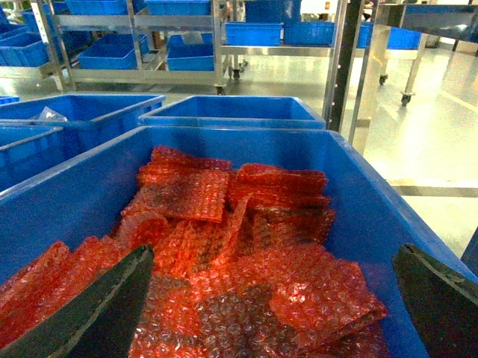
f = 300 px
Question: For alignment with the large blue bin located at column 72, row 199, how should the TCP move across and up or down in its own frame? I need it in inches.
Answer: 8.0 in left, 4.3 in down.

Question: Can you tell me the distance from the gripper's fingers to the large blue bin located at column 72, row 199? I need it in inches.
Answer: About 12.1 in.

